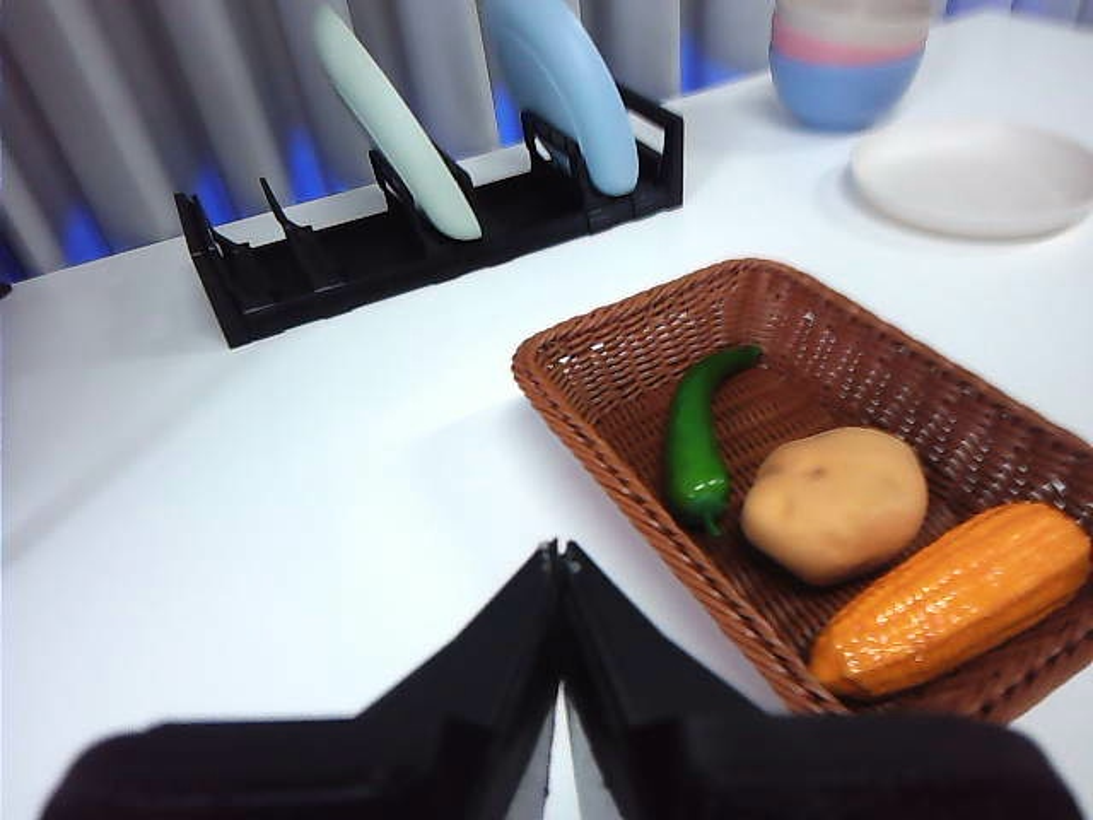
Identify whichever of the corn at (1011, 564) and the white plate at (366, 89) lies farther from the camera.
The white plate
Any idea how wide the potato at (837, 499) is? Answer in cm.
8 cm
